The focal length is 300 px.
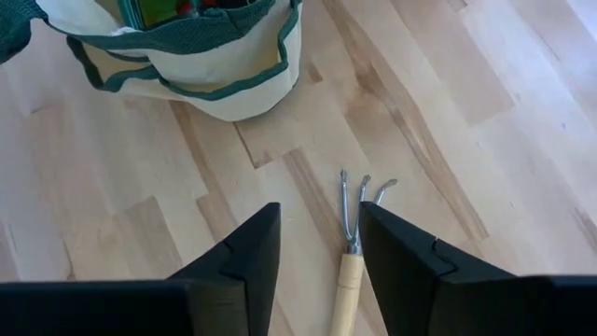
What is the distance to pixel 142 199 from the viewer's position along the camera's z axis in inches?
10.18

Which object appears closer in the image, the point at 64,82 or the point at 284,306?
the point at 284,306

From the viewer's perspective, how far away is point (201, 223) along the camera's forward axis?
0.252 m

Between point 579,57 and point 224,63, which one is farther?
point 579,57

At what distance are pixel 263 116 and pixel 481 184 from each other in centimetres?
18.8

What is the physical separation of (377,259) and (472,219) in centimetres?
18.9

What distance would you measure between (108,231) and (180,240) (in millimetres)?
64

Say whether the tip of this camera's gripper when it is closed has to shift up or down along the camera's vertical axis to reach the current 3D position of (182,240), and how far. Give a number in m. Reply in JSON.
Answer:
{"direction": "down", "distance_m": 0.042}

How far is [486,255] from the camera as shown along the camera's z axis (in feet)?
0.765

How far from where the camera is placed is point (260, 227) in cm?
8.2

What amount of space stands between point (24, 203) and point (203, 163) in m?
0.164

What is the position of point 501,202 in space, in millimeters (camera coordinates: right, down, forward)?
(163, 28, 238)

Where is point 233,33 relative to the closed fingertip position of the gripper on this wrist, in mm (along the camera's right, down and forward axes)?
(-38, -78, 24)

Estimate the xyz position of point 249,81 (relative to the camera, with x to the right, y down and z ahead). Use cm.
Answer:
(-2.6, -4.7, 16.6)

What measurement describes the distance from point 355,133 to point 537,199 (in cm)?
15.2

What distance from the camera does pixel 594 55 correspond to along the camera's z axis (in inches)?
9.87

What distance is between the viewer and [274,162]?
0.839 ft

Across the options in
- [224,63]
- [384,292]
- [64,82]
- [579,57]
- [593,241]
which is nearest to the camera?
[384,292]

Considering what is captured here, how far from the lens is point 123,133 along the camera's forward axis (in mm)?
269

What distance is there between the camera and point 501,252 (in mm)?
233

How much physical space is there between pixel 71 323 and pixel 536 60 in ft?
1.100

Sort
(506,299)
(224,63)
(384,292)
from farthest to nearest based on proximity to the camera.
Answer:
1. (224,63)
2. (384,292)
3. (506,299)

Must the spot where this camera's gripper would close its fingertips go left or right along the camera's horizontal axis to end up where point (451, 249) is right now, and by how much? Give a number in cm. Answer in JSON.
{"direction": "right", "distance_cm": 2.6}

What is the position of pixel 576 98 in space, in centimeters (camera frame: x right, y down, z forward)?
(23.0, -5.7, 24.6)

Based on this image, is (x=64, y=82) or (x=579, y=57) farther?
(x=64, y=82)

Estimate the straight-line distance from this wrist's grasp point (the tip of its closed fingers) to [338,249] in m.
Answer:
0.142

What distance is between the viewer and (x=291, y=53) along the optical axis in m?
0.185
